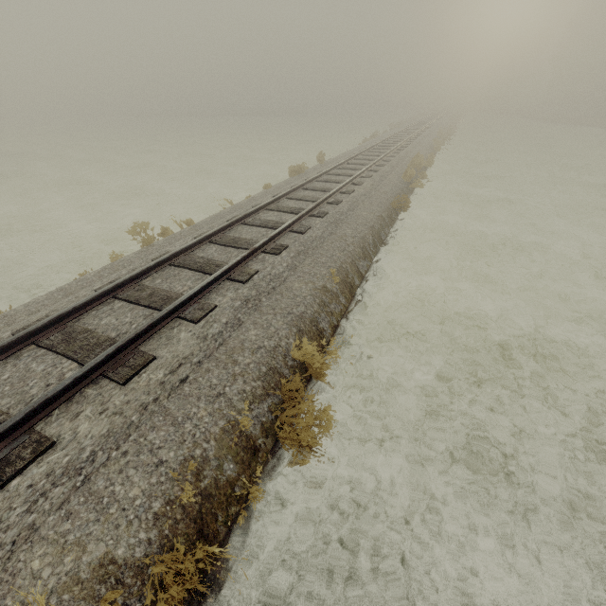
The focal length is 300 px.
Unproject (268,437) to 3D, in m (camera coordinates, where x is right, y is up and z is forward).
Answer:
(-0.46, -1.78, 4.00)

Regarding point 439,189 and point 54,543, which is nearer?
point 54,543

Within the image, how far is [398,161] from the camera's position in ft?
55.7

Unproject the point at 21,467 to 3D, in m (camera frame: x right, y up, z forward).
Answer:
(-2.83, -1.65, 3.05)

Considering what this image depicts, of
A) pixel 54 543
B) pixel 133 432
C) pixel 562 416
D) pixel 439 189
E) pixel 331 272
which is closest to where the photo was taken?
pixel 54 543

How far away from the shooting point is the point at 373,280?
798 cm

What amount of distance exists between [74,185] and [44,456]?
786 inches

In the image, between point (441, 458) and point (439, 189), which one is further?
point (439, 189)

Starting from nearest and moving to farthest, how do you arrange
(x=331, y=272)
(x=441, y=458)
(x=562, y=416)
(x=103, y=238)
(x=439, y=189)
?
(x=441, y=458), (x=562, y=416), (x=331, y=272), (x=103, y=238), (x=439, y=189)

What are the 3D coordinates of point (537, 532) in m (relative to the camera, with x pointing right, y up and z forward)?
(2.70, -2.64, 3.49)

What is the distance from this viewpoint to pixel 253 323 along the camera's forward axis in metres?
5.25

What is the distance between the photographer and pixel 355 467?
412 centimetres

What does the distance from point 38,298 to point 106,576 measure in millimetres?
5500

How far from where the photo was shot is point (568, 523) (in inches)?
141

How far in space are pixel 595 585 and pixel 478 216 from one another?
41.7 feet

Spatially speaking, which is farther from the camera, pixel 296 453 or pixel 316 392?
pixel 316 392

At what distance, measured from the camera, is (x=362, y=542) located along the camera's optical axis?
3.41 m

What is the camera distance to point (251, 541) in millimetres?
3342

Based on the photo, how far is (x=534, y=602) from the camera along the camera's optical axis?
118 inches

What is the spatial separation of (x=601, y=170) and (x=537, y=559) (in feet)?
86.3
